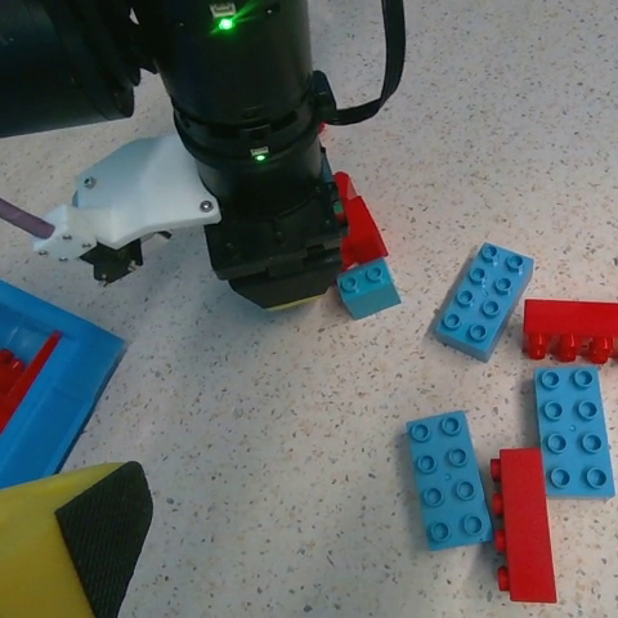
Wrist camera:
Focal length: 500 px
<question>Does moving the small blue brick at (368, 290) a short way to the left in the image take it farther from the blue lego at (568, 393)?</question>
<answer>yes</answer>
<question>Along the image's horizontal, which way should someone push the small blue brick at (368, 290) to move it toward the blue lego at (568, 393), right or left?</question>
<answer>right</answer>
